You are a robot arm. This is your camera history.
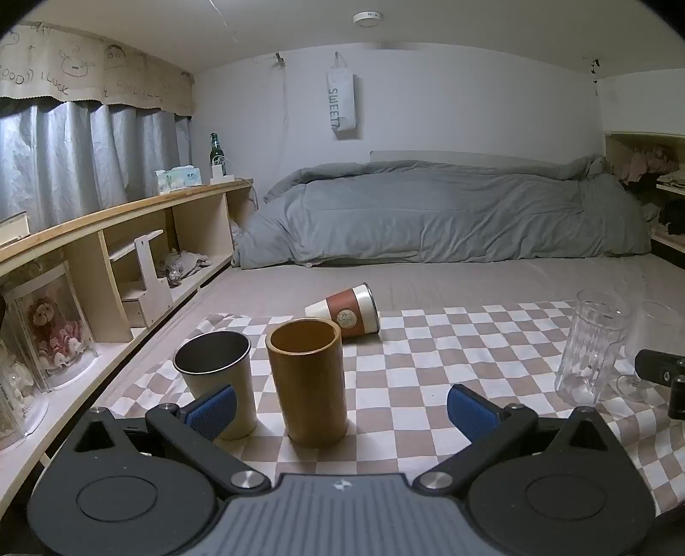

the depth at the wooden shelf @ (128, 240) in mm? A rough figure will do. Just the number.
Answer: 639
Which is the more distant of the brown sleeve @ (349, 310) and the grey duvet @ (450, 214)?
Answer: grey duvet
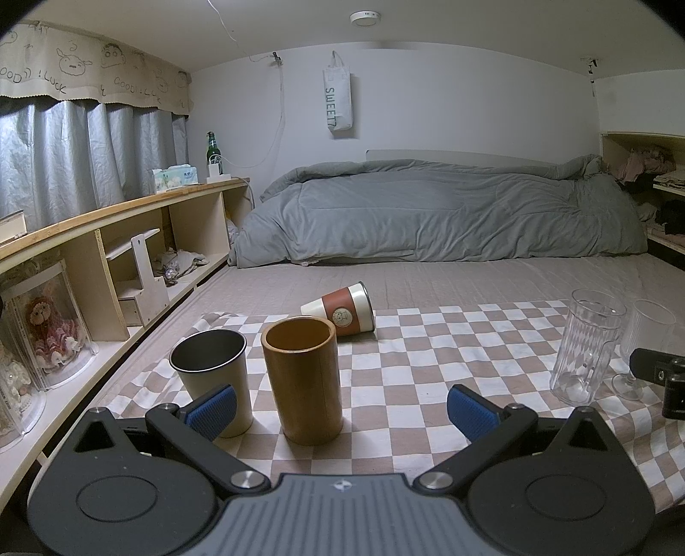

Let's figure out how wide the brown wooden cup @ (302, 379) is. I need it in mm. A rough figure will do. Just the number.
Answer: 65
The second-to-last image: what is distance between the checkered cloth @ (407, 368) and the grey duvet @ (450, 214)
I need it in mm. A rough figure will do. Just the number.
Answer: 848
